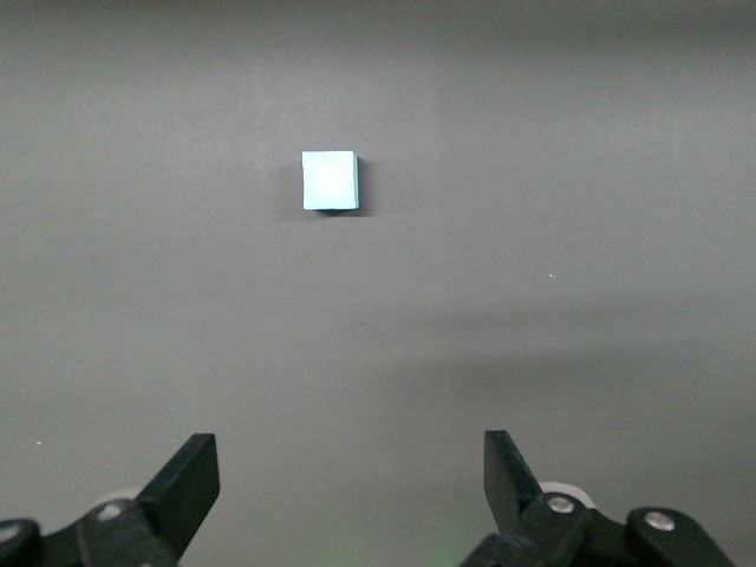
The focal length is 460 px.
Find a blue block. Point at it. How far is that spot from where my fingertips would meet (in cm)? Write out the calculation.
Where the fingertips would meet: at (352, 461), depth ≈ 16.4 cm
Blue block: at (328, 171), depth ≈ 50.7 cm
Ahead = object depth - fingertip depth = 50.7 - 16.4 = 34.3 cm
Right of the fingertips ≈ -4.8 cm
Down from the fingertips ≈ -19.2 cm
Distance = √(ahead² + right² + down²) = √(34.3² + (-4.8)² + (-19.2)²) = 39.6 cm
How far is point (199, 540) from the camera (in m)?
0.650
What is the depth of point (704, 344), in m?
0.591
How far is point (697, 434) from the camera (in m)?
0.613
